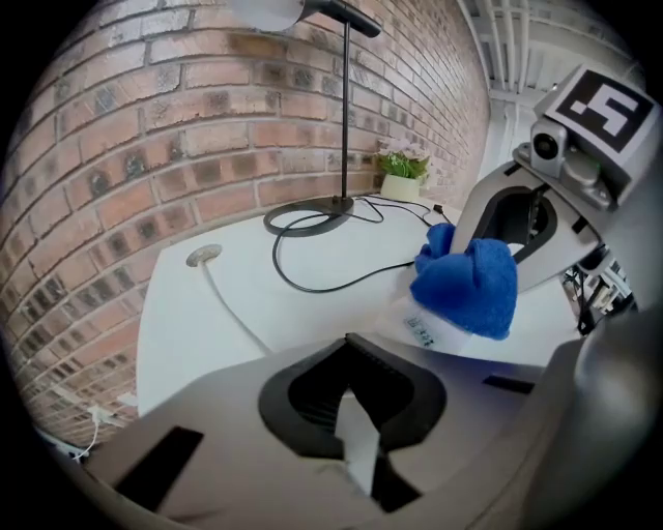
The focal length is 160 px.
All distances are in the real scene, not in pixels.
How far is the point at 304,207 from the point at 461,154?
156.2cm

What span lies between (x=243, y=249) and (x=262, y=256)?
39 millimetres

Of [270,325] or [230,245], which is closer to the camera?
[270,325]

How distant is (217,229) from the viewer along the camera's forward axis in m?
0.252

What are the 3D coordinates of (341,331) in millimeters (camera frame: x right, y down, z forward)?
(-2, 59, 119)

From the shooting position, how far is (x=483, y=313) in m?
0.064

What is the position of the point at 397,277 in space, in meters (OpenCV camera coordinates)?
(0.061, 0.023, 0.175)

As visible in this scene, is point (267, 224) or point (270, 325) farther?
point (267, 224)

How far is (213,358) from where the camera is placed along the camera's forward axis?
86 mm

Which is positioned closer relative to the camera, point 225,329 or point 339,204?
point 225,329

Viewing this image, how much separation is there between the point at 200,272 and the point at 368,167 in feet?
1.629

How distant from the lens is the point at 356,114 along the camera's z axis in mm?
325

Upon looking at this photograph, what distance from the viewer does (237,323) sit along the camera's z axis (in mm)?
114

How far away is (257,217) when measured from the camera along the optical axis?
0.296 m

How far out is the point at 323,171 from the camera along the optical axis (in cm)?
36.0

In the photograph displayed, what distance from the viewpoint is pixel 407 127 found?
46.9 centimetres

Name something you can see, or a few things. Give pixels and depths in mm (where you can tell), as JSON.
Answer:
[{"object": "white power strip", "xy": [427, 332]}, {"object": "white cord", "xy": [233, 312]}, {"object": "cloth", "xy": [466, 285], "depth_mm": 70}]

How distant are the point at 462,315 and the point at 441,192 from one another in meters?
1.298
